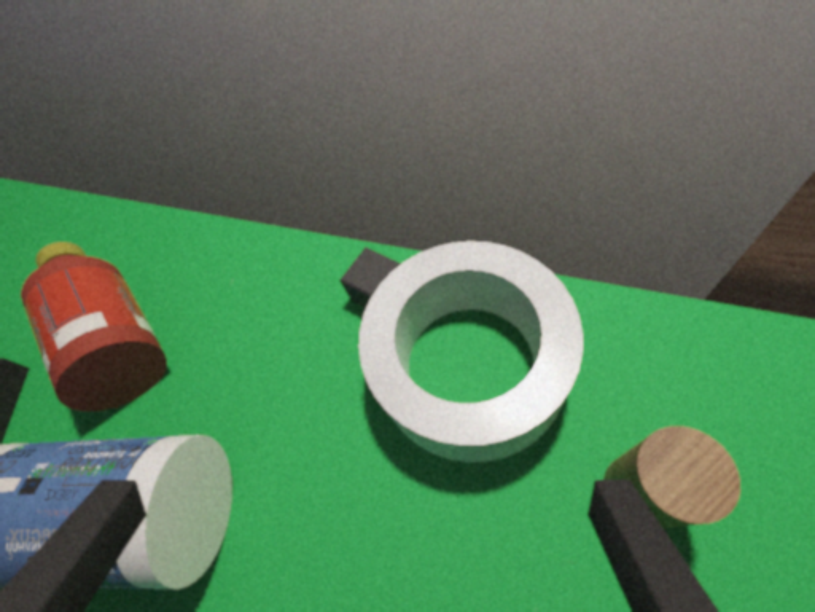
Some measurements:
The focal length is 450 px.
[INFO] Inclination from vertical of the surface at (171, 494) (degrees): 0°
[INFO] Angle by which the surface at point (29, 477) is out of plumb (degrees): 70°
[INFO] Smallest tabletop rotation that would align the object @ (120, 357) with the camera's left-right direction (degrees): 51°
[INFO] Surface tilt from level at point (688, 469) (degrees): 0°
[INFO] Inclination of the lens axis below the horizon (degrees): 60°
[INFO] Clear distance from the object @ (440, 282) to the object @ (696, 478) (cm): 3.4cm
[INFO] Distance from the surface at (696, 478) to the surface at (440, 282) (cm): 14.9cm
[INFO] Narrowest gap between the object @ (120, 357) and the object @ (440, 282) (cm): 13.6cm
